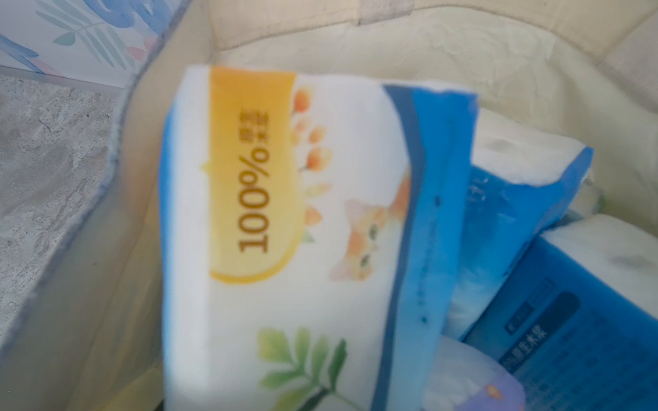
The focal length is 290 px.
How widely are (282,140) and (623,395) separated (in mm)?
147

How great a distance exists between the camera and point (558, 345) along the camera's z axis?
0.130 m

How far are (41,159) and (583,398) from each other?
533mm

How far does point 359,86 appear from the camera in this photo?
6.3 cm

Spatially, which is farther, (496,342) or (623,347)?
(496,342)

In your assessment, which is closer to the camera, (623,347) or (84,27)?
(623,347)

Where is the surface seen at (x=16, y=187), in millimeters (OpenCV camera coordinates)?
(-391, -22, 320)

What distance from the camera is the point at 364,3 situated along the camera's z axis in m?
0.142

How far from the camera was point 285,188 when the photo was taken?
57 millimetres

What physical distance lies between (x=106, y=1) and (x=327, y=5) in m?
0.310

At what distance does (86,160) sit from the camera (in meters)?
0.351

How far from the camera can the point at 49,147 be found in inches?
13.63

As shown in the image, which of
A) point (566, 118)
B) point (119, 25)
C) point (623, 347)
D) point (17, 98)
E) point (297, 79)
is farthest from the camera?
point (17, 98)

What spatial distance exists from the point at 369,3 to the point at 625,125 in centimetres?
13.2

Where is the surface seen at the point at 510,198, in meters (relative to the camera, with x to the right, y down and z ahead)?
(0.068, -0.002, 0.123)

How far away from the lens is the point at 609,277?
0.123 m

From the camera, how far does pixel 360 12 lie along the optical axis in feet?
0.470

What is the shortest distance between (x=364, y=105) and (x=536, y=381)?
5.57 inches

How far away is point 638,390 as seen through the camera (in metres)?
0.113

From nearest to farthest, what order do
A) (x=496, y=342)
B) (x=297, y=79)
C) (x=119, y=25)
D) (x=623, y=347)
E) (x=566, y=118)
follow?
(x=297, y=79) < (x=623, y=347) < (x=496, y=342) < (x=566, y=118) < (x=119, y=25)

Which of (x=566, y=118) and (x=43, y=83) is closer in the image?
(x=566, y=118)

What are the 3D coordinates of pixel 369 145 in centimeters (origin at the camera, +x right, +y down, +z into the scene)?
(0.8, -1.1, 6.2)

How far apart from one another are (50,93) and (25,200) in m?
0.156
